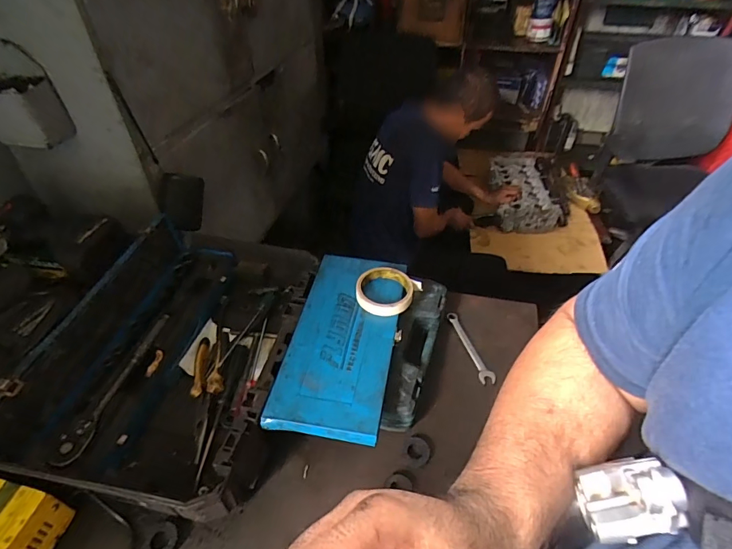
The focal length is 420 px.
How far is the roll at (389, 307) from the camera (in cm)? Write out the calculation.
Edges: (355, 290), (414, 290)
Actual size across the line of sight ≈ 9.5 cm
Apparent size = 414 − 355 = 59 px
Depth = focal length × actual size / apparent size = 420 × 9.5 / 59 = 67.6 cm
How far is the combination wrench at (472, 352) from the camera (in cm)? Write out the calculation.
Edges: (447, 313), (493, 384)
Actual size across the line of sight ≈ 14.2 cm
Apparent size = √((493 − 447)² + (384 − 313)²) = 85 px
Depth = focal length × actual size / apparent size = 420 × 14.2 / 85 = 70.2 cm
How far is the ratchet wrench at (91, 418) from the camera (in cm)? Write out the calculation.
Edges: (169, 318), (48, 465)
Actual size across the line of sight ≈ 27.2 cm
Apparent size = √((169 − 48)² + (465 − 318)²) = 190 px
Depth = focal length × actual size / apparent size = 420 × 27.2 / 190 = 60.1 cm
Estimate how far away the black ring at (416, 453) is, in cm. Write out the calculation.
Edges: (416, 434), (416, 468)
Actual size across the line of sight ≈ 4.6 cm
Apparent size = 468 − 434 = 34 px
Depth = focal length × actual size / apparent size = 420 × 4.6 / 34 = 56.8 cm
